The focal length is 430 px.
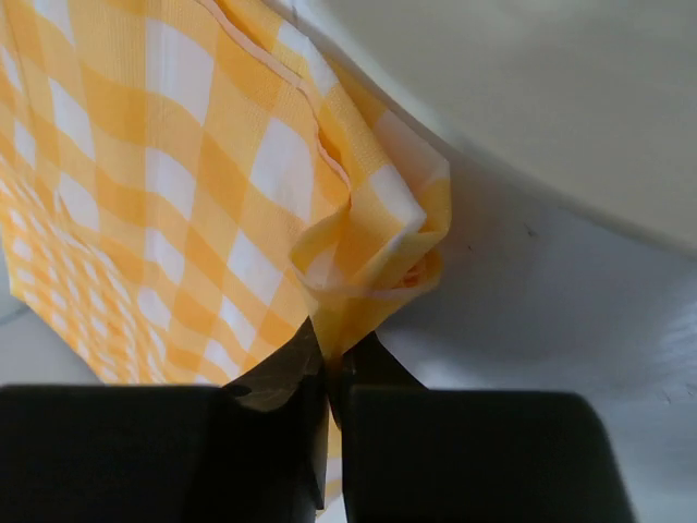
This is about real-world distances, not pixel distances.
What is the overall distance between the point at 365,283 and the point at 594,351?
0.05 metres

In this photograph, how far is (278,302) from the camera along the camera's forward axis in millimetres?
158

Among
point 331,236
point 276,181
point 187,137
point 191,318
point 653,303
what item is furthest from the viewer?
point 191,318

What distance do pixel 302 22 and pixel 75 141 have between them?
0.17 m

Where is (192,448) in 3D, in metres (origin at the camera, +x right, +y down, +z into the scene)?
(-0.012, 0.014, 0.031)

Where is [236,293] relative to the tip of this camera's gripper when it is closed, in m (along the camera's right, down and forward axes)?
(-0.045, -0.004, 0.029)

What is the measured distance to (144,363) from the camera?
1.008 feet

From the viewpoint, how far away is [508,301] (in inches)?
4.11

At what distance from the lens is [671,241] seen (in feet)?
0.25

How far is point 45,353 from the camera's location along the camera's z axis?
745mm

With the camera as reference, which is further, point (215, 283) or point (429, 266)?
point (215, 283)

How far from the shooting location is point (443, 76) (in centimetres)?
8.8

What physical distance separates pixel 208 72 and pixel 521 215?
0.324 ft

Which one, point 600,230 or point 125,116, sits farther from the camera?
point 125,116

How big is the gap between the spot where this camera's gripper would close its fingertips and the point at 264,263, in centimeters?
3.3

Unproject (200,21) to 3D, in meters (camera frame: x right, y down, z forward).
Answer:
(-0.044, -0.066, 0.118)

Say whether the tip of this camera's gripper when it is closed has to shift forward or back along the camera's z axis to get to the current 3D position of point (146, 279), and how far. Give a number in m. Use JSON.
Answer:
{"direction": "forward", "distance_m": 0.087}

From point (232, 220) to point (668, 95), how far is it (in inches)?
5.15

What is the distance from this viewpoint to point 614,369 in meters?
0.09

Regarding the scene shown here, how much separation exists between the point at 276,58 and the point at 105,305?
0.871ft

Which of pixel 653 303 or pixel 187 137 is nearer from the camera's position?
pixel 653 303

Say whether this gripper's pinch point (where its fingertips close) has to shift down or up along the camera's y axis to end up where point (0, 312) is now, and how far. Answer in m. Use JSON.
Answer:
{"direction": "down", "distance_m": 0.072}

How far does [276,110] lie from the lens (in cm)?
11.7

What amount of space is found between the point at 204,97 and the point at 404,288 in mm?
87

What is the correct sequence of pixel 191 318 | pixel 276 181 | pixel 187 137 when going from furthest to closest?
pixel 191 318
pixel 187 137
pixel 276 181

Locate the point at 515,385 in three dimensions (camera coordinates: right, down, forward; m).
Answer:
(0.043, 0.034, 0.116)

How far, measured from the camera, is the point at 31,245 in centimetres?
33.9
